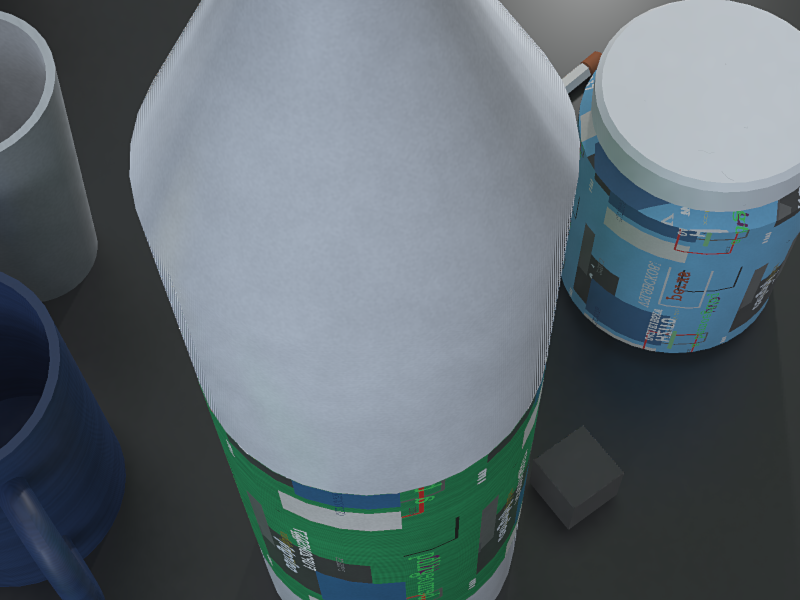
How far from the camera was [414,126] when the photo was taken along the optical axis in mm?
214

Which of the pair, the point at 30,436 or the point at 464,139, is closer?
the point at 464,139

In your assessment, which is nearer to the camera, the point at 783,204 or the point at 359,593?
the point at 359,593

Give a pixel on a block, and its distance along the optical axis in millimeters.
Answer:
(575, 476), 445 millimeters

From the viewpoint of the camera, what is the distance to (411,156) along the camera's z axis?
0.712 feet

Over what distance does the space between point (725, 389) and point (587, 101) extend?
125mm

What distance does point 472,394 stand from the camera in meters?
0.270

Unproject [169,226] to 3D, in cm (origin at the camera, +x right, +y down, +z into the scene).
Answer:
(-4.2, -1.3, 24.0)

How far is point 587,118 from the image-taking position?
16.91 inches

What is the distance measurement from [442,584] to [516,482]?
4.4cm

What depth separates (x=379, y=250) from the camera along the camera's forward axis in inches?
8.85

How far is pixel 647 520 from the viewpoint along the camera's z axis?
0.460 meters

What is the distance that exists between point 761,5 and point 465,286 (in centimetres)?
38.8

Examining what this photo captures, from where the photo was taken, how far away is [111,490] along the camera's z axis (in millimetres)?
453

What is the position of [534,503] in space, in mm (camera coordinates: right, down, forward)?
(48, 72, 464)

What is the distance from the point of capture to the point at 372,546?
0.336 m

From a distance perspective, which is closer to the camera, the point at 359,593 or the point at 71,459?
the point at 359,593

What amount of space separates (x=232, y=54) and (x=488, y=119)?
0.045 meters
